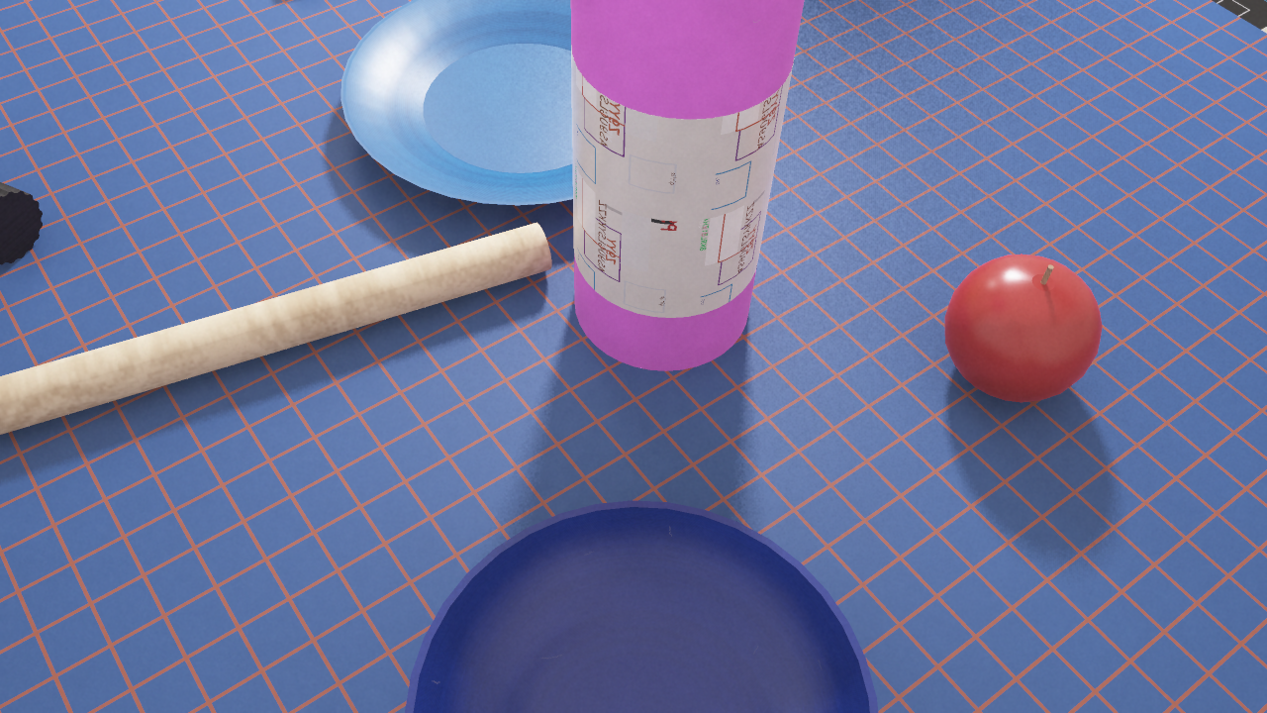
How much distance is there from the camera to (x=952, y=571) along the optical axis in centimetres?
47.8

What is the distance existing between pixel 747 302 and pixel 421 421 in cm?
16.4

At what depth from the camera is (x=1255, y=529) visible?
49.6 cm

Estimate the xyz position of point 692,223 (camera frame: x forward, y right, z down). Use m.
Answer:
(0.460, 0.024, -0.055)

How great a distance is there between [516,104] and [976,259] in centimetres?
27.2

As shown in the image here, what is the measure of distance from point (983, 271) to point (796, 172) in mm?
149

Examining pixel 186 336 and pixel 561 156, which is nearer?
pixel 186 336

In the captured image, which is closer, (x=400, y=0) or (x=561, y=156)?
(x=561, y=156)

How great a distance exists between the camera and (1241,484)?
51.0 cm

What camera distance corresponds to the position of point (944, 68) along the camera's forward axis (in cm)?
68.9

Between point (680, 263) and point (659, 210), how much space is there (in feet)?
0.108

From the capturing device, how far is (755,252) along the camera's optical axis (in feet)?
1.664

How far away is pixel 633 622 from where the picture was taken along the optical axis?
0.453 meters

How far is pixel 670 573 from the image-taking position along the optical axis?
454 millimetres

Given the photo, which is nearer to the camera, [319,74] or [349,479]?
[349,479]

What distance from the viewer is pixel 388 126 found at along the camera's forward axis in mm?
620

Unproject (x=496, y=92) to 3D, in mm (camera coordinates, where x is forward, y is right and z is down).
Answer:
(655, -80, -154)
